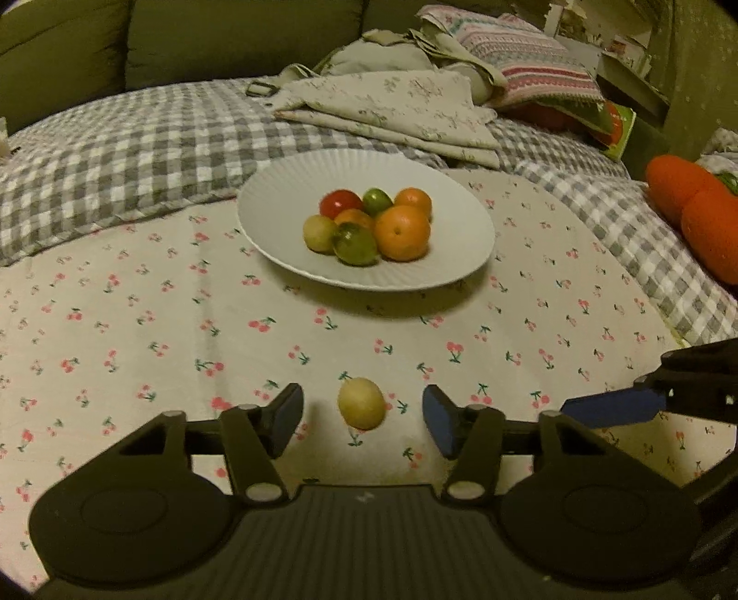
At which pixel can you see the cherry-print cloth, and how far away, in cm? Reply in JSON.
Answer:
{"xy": [138, 323], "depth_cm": 20.1}

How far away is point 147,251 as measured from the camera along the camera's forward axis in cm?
24.8

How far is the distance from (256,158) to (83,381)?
25.8 cm

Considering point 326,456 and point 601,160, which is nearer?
point 326,456

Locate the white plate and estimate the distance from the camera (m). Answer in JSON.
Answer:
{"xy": [286, 184], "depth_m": 0.290}

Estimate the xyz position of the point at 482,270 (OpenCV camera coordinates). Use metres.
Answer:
(0.103, -0.035, 0.286)

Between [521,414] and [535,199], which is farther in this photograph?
[535,199]

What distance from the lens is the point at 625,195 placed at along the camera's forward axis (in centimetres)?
34.6

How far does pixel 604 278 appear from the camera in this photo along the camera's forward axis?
0.935 feet

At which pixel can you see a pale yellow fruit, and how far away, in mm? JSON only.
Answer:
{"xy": [361, 403], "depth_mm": 173}

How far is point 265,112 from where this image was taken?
358 mm

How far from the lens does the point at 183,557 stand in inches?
1.43

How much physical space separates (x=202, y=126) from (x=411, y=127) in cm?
24.8

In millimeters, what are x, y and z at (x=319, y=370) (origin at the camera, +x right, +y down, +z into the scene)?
(-27, 36, 202)

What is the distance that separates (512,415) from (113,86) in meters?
0.93

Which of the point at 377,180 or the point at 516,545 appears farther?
the point at 377,180

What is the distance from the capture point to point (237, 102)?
407 millimetres

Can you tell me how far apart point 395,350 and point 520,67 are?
0.58 meters

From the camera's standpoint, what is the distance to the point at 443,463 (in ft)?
0.56

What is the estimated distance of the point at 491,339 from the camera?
0.766ft
